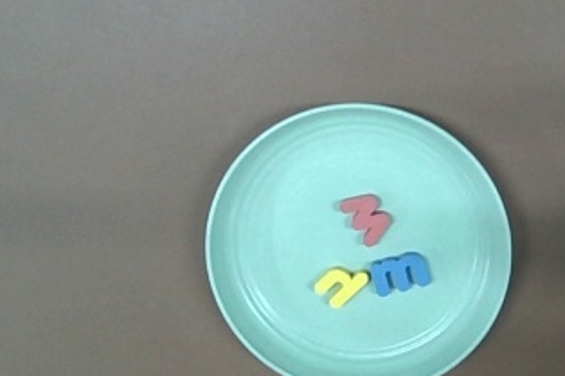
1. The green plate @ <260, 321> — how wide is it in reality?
Around 7.9 in
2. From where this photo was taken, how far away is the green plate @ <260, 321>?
Around 19.0 in
